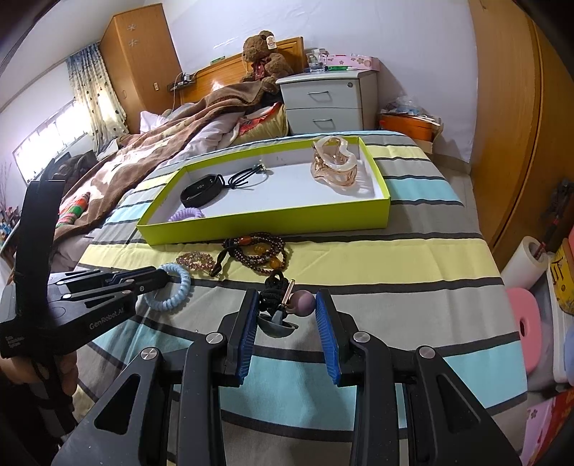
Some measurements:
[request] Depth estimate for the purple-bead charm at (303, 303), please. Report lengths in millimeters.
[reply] Around 114 mm.
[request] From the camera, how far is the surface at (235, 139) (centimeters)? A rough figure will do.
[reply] That's 86 cm.
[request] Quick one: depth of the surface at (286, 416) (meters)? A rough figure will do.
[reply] About 0.10 m from the camera.
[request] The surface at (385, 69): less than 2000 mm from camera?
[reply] Yep.
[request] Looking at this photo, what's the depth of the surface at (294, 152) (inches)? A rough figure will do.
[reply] Maybe 12 in.
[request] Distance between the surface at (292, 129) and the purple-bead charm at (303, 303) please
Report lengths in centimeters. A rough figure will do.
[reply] Looks like 111 cm.
